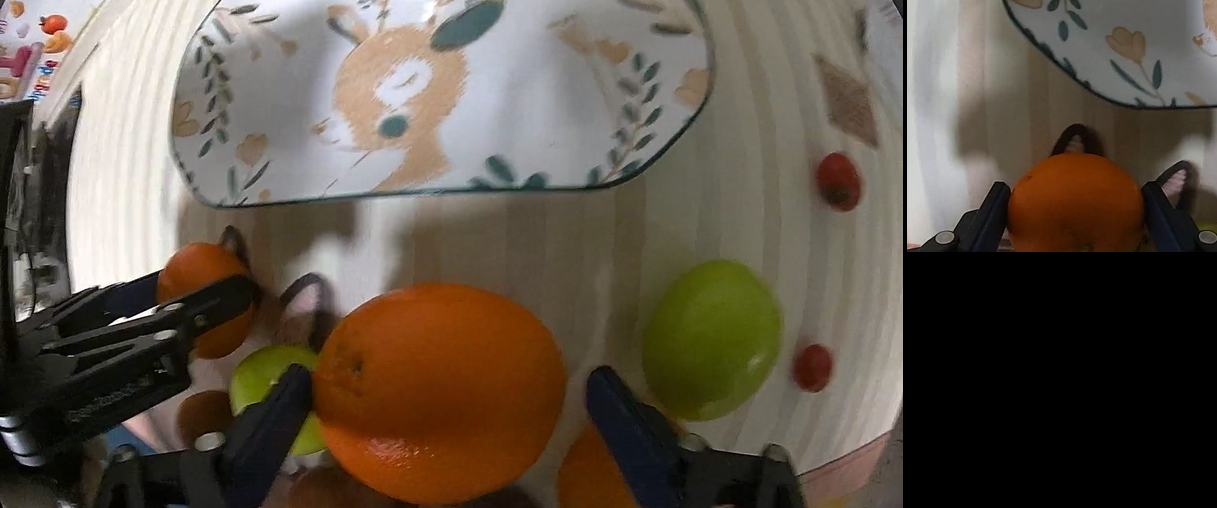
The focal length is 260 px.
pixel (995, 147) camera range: 0.13 meters
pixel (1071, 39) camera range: 0.11 meters
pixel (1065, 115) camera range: 0.13 meters
